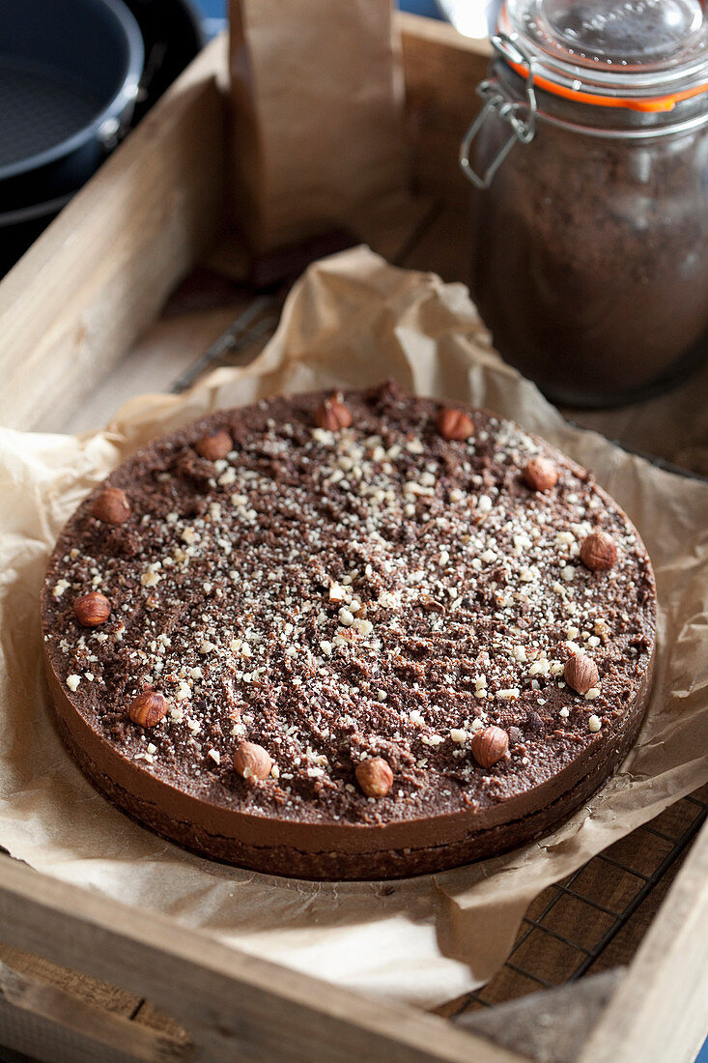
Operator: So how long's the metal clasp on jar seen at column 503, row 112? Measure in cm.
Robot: 6.0 cm.
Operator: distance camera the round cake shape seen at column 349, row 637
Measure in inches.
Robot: 24.6 in.
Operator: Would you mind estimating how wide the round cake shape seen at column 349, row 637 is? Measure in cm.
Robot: 22.3 cm.
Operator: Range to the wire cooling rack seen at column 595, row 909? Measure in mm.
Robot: 619 mm.
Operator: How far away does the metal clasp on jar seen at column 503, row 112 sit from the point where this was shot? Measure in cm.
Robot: 69.0 cm.
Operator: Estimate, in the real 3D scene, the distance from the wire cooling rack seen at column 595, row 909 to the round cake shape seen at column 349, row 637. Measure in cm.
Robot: 13.4 cm.
